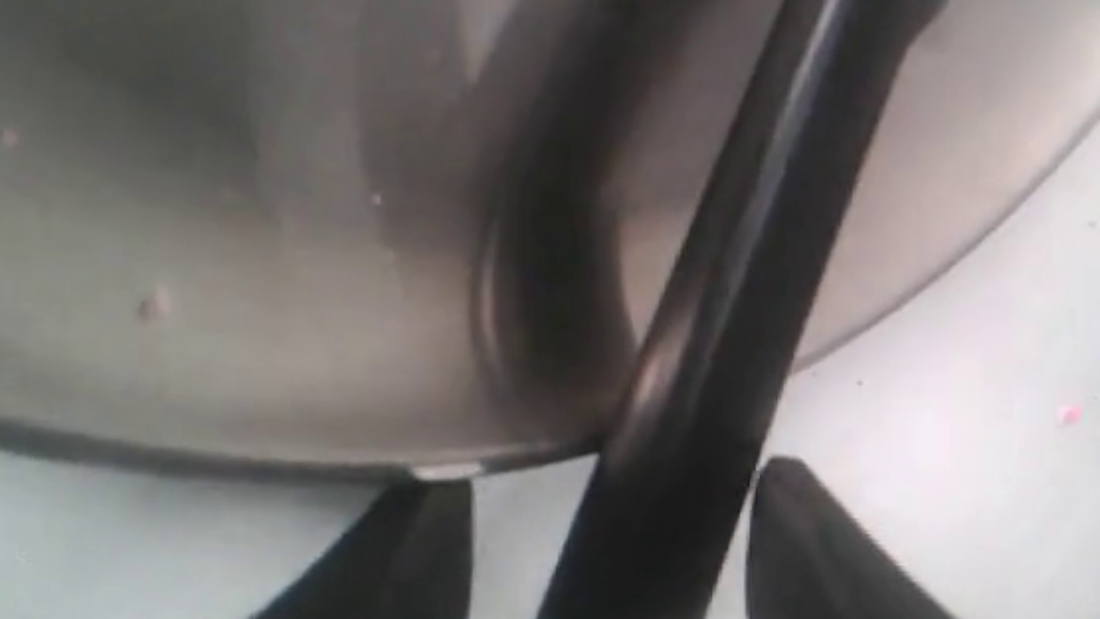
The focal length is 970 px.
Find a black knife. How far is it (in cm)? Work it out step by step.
Position in the image: (754, 281)
Edge pixels: (660, 309), (793, 360)
Span in pixels = sqrt((793 - 660)**2 + (360 - 309)**2) = 142 px
Physical span ~ 1.7 cm
Distance from the camera = focal length * physical span / span in pixels = 970 * 1.7 / 142 = 11.6 cm
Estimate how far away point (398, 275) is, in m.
0.11
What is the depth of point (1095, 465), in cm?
29.8
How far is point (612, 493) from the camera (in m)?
0.11
